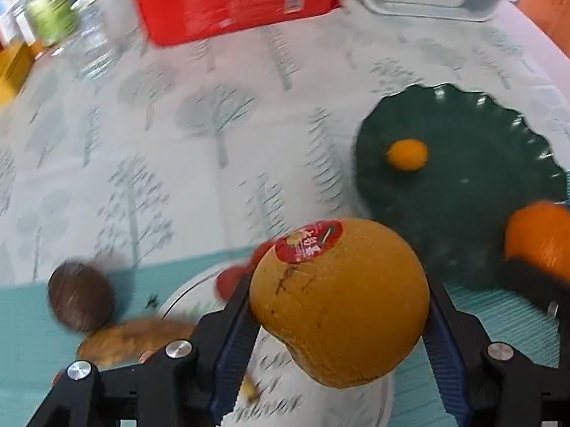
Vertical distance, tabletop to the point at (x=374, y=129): 2.3cm
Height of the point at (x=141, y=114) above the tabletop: 0.0cm
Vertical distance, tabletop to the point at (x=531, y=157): 1.7cm
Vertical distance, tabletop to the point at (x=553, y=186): 2.1cm
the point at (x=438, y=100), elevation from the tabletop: 2.0cm
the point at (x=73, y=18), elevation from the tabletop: 4.8cm
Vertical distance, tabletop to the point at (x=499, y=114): 2.1cm
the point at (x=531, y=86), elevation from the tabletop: 0.0cm
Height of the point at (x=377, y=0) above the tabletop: 2.3cm
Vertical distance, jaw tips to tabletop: 15.4cm
